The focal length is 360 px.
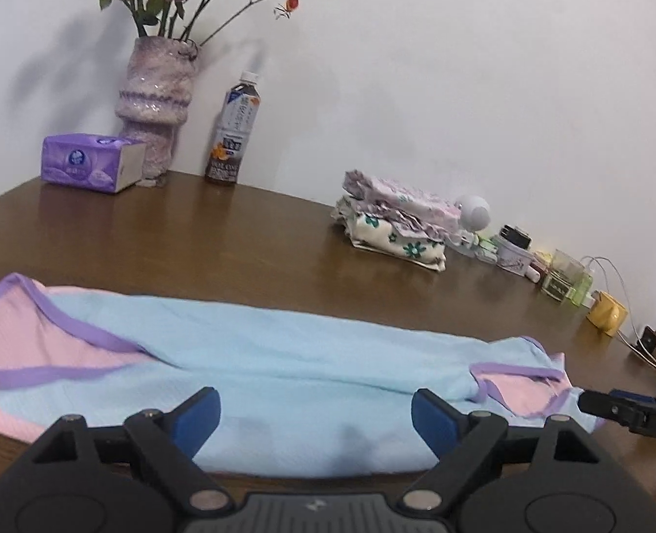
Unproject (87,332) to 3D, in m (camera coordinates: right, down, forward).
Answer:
(-0.154, 0.038, 0.193)

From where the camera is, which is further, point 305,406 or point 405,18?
point 405,18

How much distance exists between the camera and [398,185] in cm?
54.0

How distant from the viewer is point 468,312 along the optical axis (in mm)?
453

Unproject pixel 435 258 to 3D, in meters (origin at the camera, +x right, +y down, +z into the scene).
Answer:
(0.169, -0.015, 0.560)

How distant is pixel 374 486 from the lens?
166 mm

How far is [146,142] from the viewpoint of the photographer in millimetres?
533

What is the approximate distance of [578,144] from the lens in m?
0.797

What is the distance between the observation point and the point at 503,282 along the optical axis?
689 mm

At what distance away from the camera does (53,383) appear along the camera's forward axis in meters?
0.152

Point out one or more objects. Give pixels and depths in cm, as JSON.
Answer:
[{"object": "garment", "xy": [244, 361], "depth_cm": 22.5}]

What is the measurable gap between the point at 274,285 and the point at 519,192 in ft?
2.473

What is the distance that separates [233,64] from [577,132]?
0.871 metres

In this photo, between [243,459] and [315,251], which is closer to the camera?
[243,459]

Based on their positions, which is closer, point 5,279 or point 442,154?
point 5,279

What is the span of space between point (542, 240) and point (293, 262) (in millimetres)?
808

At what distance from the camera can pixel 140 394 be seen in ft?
0.565

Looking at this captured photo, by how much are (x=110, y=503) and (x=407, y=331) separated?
308 millimetres
